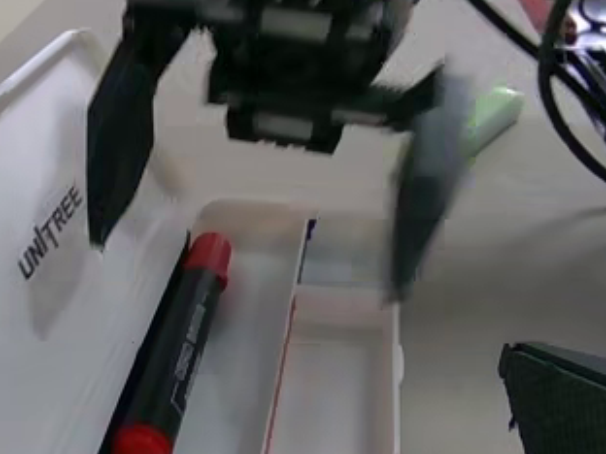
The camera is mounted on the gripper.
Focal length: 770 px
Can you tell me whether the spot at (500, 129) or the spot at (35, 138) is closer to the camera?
the spot at (35, 138)

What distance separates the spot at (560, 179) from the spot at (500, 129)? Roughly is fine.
around 52mm

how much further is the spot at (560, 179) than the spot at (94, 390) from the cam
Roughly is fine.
around 178mm

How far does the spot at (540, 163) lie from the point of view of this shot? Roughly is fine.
around 396mm

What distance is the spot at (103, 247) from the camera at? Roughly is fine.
around 218mm

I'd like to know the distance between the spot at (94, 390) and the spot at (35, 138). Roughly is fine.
around 75mm

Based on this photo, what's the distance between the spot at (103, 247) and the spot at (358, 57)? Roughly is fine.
around 88mm

